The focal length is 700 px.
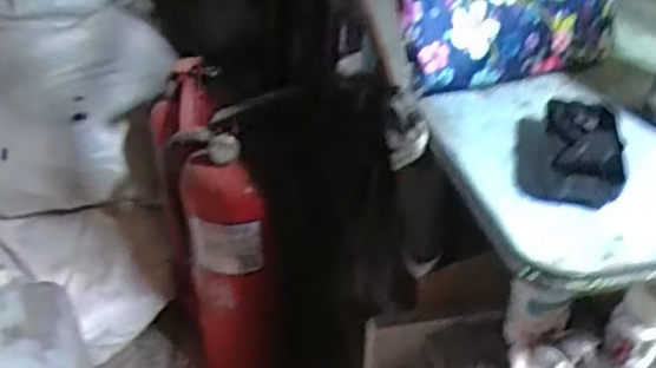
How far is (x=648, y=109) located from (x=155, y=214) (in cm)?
71.9

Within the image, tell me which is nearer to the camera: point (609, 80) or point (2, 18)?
point (609, 80)

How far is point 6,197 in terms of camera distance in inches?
40.12

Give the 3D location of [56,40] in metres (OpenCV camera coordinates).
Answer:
(-0.378, -0.199, 0.968)

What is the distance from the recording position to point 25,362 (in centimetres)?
69.9

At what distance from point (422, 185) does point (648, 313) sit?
224 millimetres

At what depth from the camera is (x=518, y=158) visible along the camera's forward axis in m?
0.517

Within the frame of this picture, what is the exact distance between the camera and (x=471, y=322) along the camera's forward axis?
622 millimetres

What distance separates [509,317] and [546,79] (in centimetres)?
20.8

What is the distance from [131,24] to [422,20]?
553 millimetres

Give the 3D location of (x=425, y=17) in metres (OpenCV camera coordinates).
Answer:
(0.078, -0.134, 0.561)

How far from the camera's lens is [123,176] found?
1.028 meters

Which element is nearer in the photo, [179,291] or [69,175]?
[69,175]

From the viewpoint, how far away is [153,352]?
1.081 metres

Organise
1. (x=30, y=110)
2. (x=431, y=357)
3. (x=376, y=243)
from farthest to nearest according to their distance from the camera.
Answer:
1. (x=30, y=110)
2. (x=376, y=243)
3. (x=431, y=357)

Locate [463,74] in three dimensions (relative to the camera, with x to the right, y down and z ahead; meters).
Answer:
(0.108, -0.087, 0.555)

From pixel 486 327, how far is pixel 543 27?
264 millimetres

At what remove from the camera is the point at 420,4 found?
555mm

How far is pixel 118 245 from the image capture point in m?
1.115

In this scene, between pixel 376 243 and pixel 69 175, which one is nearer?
pixel 376 243

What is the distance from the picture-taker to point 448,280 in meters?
0.594

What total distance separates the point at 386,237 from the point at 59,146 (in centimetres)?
48.5

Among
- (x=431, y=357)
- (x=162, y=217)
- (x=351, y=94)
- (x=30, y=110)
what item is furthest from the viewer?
(x=162, y=217)
